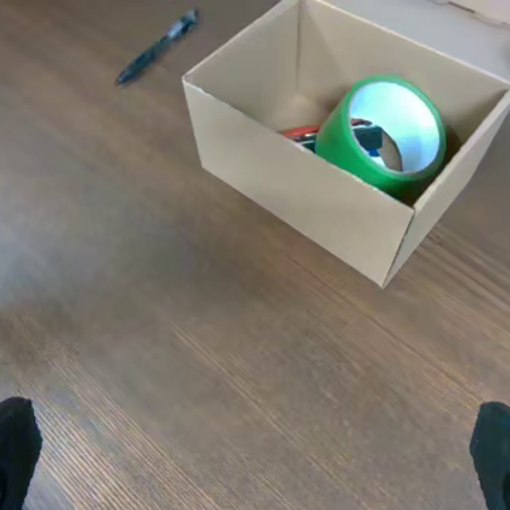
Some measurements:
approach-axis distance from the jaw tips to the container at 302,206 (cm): 25.6
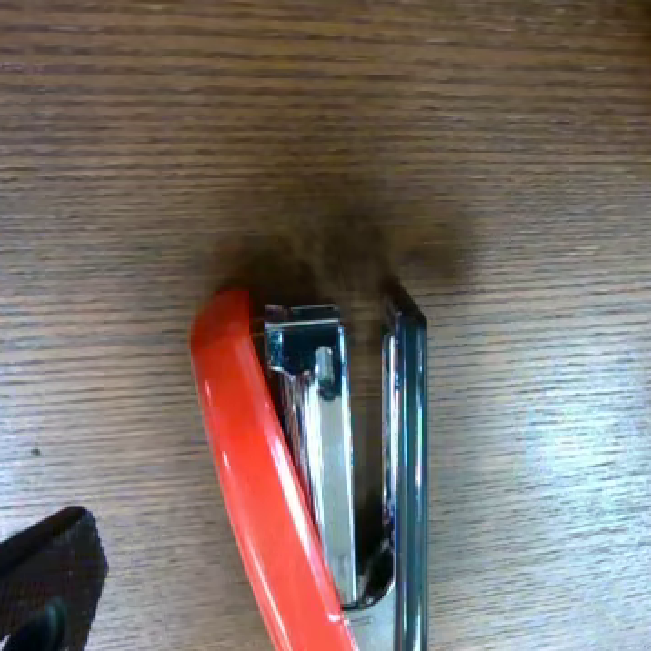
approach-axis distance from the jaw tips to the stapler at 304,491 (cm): 1.7
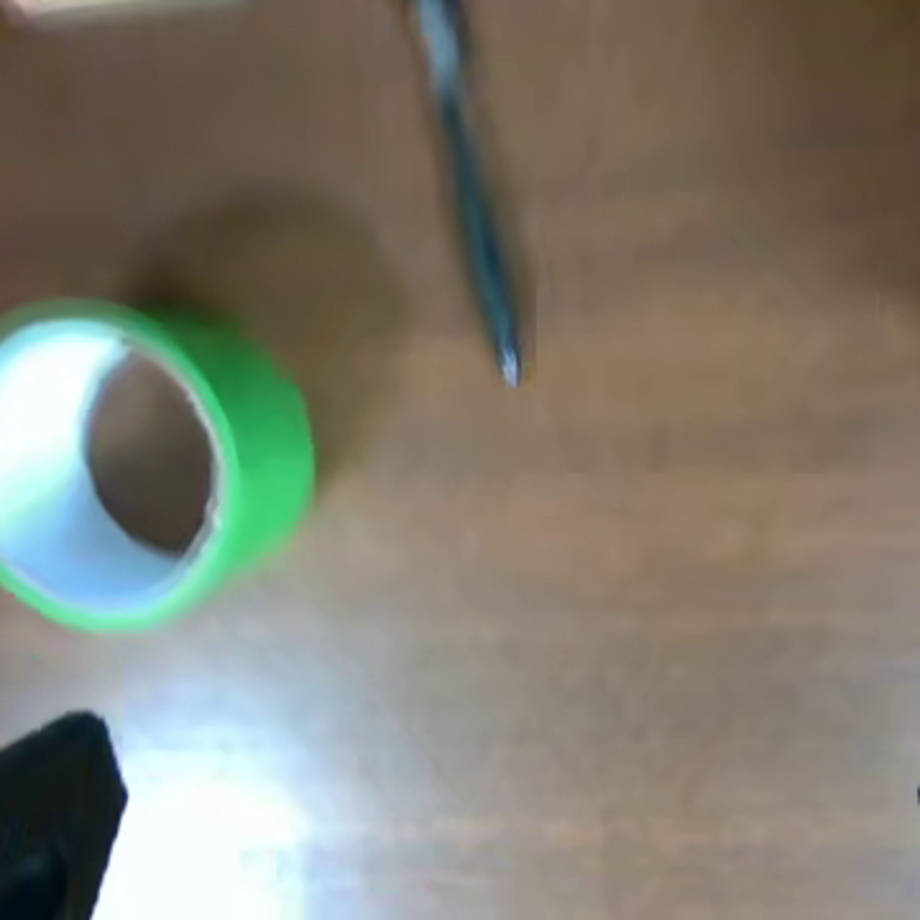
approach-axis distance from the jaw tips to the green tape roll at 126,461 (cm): 17.6
